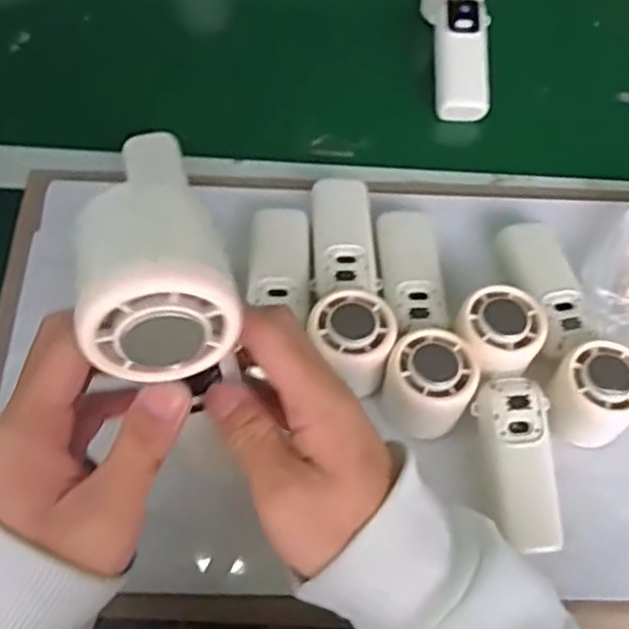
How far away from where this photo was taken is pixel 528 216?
0.526 metres

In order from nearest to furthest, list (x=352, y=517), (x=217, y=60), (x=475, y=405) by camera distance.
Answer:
(x=352, y=517) → (x=475, y=405) → (x=217, y=60)

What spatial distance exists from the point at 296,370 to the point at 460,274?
0.243 meters

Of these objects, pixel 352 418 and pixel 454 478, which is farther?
pixel 454 478

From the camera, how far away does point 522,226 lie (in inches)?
20.34

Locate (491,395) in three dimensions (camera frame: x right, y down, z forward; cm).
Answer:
(11.2, 5.1, 43.1)

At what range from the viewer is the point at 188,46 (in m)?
0.695

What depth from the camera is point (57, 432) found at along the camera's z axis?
10.44 inches

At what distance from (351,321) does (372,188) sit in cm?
13.9

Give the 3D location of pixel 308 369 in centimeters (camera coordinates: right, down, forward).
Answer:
(-0.2, 2.3, 27.7)

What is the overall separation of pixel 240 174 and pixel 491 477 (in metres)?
0.296

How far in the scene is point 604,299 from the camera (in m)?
0.481

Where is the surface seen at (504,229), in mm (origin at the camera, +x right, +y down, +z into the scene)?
(142, -63, 515)

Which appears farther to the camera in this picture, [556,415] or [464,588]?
[556,415]

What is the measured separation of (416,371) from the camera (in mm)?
422

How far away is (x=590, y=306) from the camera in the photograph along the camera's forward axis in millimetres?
471

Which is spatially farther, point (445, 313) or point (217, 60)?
point (217, 60)

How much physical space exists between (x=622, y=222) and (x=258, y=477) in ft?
1.267

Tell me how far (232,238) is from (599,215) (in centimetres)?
27.9

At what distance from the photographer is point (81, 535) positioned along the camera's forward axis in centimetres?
25.0

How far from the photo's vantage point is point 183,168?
53.4 cm

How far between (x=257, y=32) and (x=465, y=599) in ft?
1.953

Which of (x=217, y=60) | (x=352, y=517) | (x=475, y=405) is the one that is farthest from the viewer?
(x=217, y=60)
